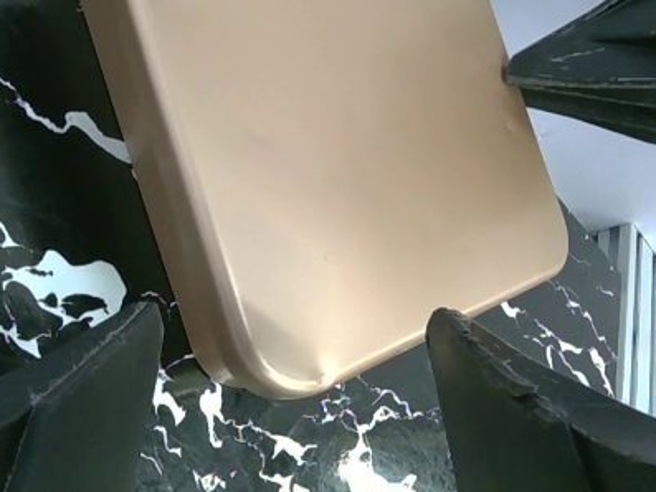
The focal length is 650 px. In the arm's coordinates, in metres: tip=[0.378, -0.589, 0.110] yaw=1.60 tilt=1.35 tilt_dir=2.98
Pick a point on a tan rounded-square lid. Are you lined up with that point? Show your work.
Tan rounded-square lid: at (342, 179)
Where the gripper would land if it went straight down: (241, 344)
Error right in the image ≈ 0.030 m
Error up in the image ≈ 0.057 m
Image right, in the arm's axes = (cos(yaw), sin(yaw)) = (cos(1.60), sin(1.60)) = (-0.029, 1.000)
Image up, in the arm's axes = (-sin(yaw), cos(yaw)) = (-1.000, -0.029)
Move = error right × image right + error up × image up = 0.030 × (-0.029, 1.000) + 0.057 × (-1.000, -0.029) = (-0.058, 0.028) m
New position = tip + move = (0.378, -0.589) + (-0.058, 0.028) = (0.320, -0.561) m
Length of the move = √((-0.058)² + 0.028²) = 0.064 m
Lined up (within 0.02 m)? 0.064 ≥ 0.02, so no
